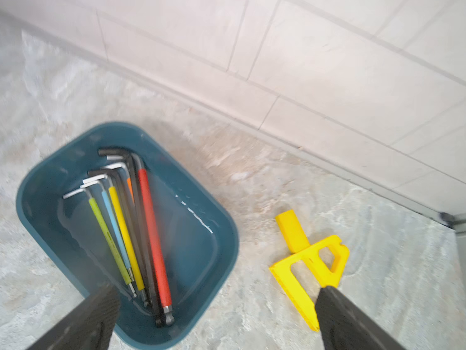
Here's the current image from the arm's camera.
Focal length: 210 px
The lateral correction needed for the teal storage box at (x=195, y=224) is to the left.
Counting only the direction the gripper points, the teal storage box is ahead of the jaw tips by 18.2 cm.
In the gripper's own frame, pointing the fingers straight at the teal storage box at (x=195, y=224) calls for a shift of 3.6 cm left and 11.7 cm down.
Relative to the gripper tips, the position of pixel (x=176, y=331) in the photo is lower.
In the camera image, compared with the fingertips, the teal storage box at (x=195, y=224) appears higher.
